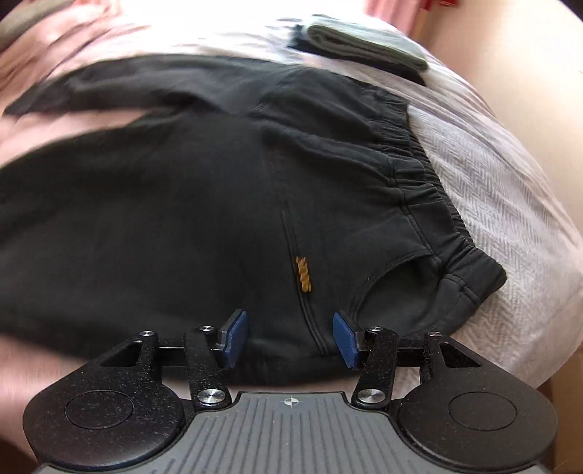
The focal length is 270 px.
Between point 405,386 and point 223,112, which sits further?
point 223,112

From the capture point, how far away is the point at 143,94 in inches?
10.71

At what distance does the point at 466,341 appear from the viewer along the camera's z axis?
16.5cm

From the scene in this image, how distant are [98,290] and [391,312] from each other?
0.640 ft

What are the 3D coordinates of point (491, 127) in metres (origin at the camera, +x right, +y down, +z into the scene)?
(0.407, -0.257, 0.404)

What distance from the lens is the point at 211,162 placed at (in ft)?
0.655

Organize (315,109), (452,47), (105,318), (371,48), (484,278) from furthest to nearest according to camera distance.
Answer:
(452,47), (371,48), (315,109), (484,278), (105,318)

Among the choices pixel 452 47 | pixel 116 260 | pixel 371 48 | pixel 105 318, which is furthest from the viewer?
pixel 452 47

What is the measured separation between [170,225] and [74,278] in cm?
8.4

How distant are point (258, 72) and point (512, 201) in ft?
1.265

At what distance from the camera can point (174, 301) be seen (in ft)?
0.504

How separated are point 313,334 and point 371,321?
0.127ft

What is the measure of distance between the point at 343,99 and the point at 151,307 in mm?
319

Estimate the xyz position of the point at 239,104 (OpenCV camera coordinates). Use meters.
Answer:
(-0.056, -0.152, 0.247)

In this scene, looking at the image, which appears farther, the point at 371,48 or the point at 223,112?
the point at 371,48

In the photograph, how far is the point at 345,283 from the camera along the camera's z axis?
0.171m

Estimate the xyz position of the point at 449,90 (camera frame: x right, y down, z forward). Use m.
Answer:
(0.373, -0.386, 0.484)

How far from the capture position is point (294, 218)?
0.614ft

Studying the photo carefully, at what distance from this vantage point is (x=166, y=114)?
0.742 feet

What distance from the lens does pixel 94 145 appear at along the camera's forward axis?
0.196 metres

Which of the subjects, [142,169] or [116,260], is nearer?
[116,260]

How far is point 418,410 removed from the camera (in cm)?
5.0

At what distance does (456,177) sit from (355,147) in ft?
0.464
